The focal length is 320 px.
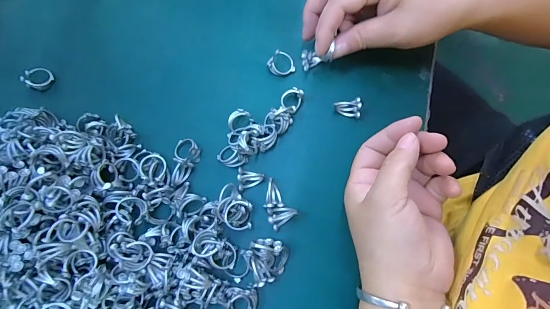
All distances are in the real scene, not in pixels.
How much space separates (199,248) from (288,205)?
7.9cm

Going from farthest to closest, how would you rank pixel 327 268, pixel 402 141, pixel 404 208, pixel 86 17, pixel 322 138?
pixel 86 17
pixel 322 138
pixel 327 268
pixel 402 141
pixel 404 208

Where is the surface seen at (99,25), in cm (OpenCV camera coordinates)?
(-17.4, -12.8, 31.6)

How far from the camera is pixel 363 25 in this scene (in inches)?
10.02

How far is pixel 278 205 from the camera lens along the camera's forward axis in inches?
10.24

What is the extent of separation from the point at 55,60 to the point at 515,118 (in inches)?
47.33

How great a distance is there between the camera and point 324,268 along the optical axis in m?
0.260

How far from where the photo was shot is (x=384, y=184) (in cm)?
20.4

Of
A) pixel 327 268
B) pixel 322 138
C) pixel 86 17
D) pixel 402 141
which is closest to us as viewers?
pixel 402 141

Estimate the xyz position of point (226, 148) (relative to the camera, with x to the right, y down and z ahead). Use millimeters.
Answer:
(-42, -6, 277)

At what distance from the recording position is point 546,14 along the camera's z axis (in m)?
0.238

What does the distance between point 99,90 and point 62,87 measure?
0.117ft

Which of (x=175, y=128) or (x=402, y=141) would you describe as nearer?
(x=402, y=141)

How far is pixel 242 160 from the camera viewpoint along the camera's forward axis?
0.269 metres

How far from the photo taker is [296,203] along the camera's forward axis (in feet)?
0.885

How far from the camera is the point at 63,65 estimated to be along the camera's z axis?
305 millimetres

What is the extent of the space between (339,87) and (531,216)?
0.558 feet

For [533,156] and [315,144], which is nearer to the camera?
[533,156]

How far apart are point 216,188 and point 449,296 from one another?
7.28 inches

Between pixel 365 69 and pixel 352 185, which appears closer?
pixel 352 185

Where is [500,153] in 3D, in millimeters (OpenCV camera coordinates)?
(219, -1, 311)

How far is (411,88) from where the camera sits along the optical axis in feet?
0.943

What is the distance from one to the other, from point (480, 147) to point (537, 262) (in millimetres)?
264
